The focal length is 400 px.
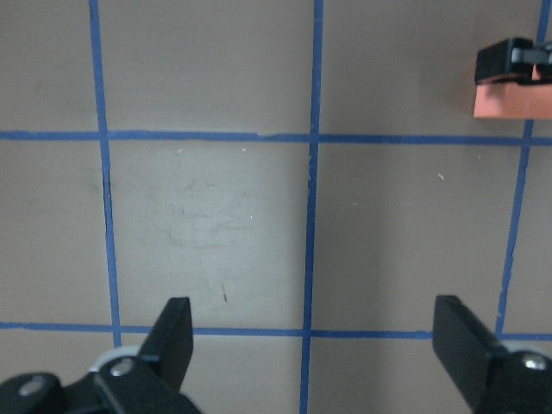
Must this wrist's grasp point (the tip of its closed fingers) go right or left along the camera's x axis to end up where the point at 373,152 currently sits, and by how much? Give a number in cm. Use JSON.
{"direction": "right", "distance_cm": 9.2}

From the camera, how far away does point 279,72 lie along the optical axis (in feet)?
1.451

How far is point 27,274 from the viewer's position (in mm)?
495

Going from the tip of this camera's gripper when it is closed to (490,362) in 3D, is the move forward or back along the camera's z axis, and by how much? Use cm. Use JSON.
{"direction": "back", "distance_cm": 5.2}

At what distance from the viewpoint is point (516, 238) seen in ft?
1.577

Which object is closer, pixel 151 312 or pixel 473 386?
pixel 473 386

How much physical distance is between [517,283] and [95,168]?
0.524 metres

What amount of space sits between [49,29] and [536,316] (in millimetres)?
661

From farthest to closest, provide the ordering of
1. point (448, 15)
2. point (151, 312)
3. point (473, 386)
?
point (151, 312)
point (448, 15)
point (473, 386)

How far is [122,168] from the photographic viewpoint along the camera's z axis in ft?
1.530

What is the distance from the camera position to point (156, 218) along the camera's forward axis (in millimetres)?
479

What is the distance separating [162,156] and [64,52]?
0.152 metres

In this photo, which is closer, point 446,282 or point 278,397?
point 446,282

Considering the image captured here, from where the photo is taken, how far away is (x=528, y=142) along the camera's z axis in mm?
456

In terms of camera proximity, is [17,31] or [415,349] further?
[415,349]

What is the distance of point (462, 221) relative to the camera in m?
0.477

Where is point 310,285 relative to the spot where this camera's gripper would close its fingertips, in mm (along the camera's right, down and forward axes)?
(23, 60, 336)

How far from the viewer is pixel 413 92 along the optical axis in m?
0.445

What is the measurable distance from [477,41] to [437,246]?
0.232 m

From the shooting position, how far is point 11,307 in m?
0.504

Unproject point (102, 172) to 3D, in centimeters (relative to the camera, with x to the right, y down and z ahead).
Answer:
(-21.0, -3.9, 46.7)

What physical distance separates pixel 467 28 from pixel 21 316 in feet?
2.054

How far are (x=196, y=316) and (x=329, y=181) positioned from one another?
0.235 m

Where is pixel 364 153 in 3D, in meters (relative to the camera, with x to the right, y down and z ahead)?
(0.093, -0.059, 0.461)

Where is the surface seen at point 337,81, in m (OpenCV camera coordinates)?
(0.060, -0.137, 0.444)

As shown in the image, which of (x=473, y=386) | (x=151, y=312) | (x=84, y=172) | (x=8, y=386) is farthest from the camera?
(x=151, y=312)

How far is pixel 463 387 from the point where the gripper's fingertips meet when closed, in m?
0.060
